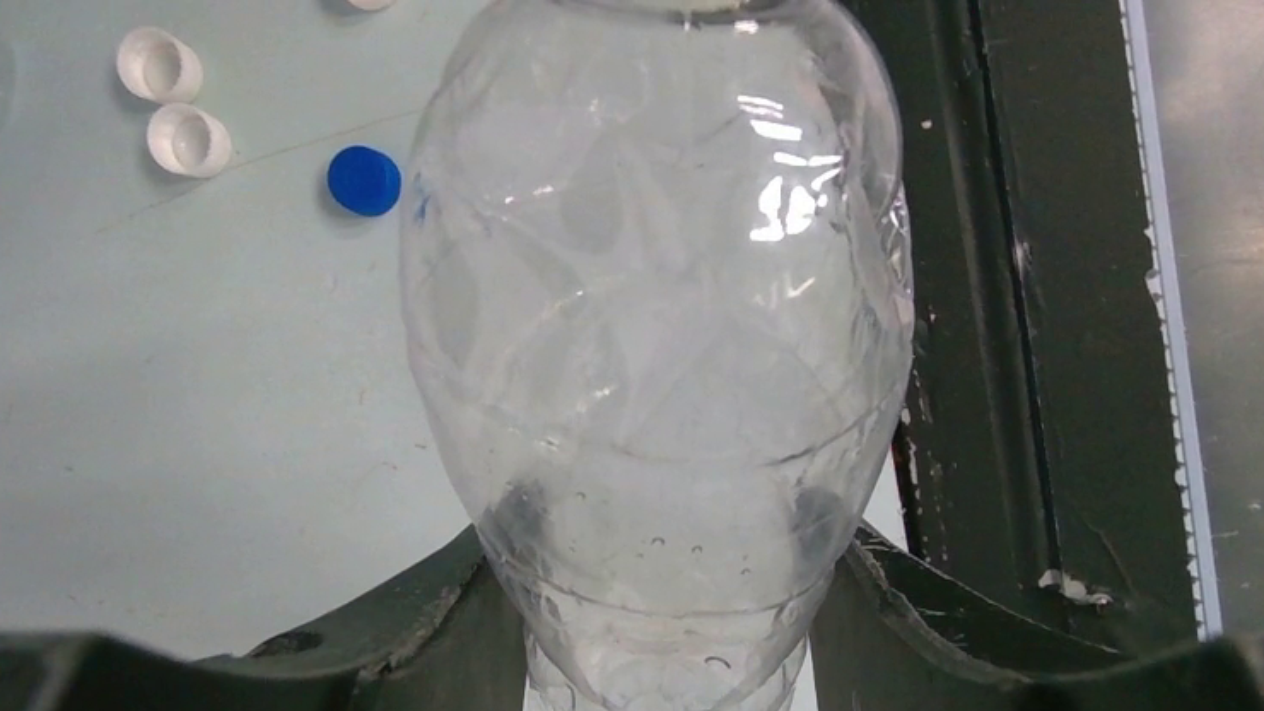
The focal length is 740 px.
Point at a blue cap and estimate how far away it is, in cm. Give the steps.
Position in the image: (366, 180)
Opposite edges: (328, 169), (398, 192)
Size in the image = sqrt((398 - 328)**2 + (192 - 169)**2) = 74 px
Actual size ~ 3.2 cm
Distance = focal length * actual size / size in the image = 740 * 3.2 / 74 = 32.0 cm
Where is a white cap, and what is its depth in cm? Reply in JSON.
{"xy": [159, 67], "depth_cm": 33.3}
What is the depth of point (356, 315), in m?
0.347
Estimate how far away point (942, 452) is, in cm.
33.7
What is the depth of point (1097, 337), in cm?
32.5
